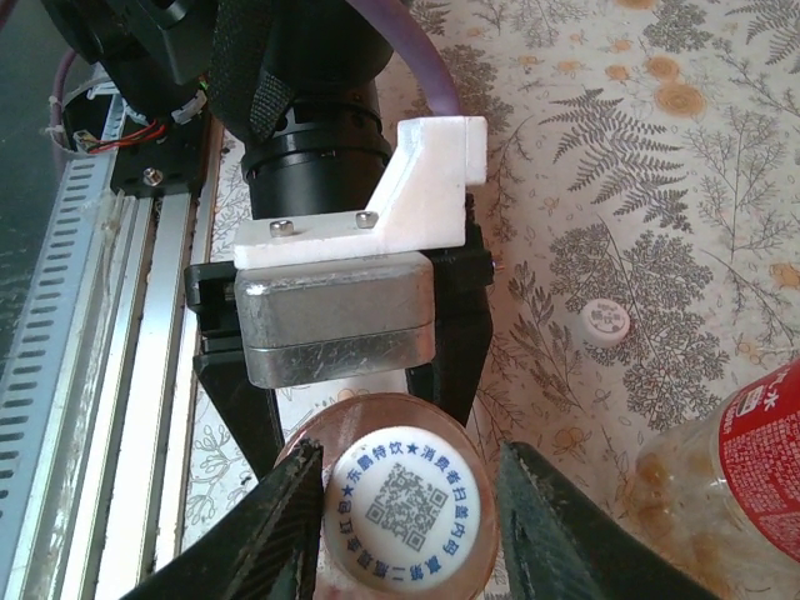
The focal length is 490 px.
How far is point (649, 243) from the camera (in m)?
0.34
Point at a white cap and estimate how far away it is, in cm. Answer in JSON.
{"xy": [401, 519], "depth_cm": 8.5}
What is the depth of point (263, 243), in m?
0.10
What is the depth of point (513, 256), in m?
0.34
